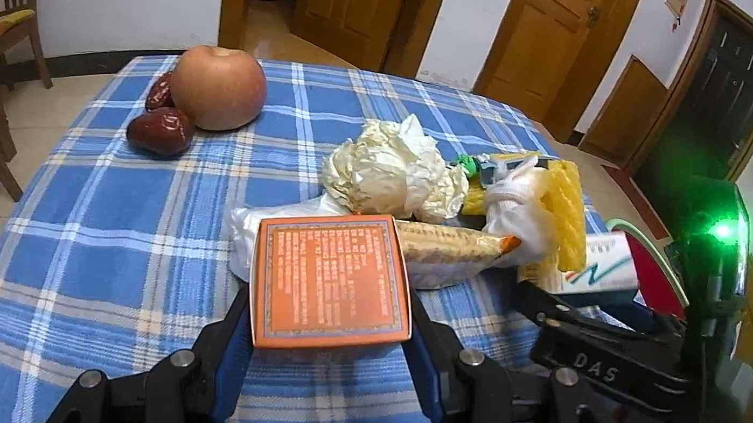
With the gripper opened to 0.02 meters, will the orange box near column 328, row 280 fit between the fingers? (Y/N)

N

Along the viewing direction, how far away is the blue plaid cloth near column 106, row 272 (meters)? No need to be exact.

0.15 meters

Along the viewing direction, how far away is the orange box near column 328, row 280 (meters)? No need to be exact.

0.10 meters

